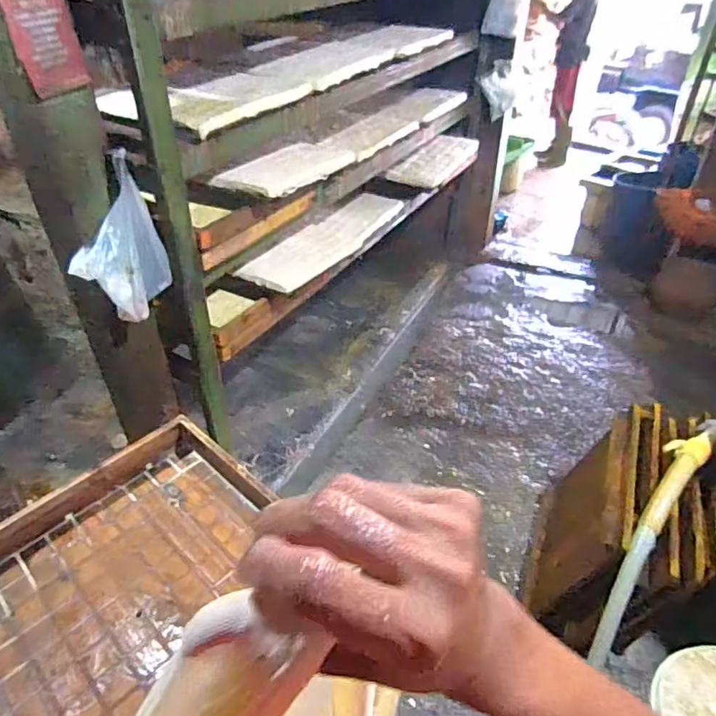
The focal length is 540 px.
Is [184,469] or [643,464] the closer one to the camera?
[184,469]

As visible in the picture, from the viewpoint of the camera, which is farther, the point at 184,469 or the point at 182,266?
the point at 182,266

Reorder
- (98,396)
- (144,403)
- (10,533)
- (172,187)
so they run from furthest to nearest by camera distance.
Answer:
1. (98,396)
2. (144,403)
3. (172,187)
4. (10,533)

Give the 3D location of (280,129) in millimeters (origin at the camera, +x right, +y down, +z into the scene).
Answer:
(-249, -732, 1752)

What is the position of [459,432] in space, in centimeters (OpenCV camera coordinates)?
(40.7, 30.2, 221.7)

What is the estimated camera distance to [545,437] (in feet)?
7.196

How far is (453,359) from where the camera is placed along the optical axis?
264.9 centimetres

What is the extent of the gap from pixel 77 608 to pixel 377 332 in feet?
7.237

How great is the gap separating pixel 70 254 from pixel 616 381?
7.296ft

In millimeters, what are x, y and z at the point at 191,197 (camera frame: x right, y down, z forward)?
(-467, -449, 1515)

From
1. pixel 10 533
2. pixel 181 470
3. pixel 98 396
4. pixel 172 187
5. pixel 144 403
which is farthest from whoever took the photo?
pixel 98 396

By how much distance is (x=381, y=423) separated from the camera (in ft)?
7.448

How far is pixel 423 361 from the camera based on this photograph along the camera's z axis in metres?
2.631

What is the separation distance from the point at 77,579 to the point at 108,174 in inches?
37.17

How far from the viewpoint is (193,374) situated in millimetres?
1705

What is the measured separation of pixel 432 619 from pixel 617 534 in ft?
4.301

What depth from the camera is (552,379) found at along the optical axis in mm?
2468

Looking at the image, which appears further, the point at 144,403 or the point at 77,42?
the point at 144,403

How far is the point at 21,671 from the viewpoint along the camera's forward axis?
0.796 m

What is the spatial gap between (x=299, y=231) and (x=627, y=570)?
5.117 feet

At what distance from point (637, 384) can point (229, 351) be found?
5.844 ft

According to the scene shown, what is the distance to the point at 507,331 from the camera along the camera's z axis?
2.811 metres

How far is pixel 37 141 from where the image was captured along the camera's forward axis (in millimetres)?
1226
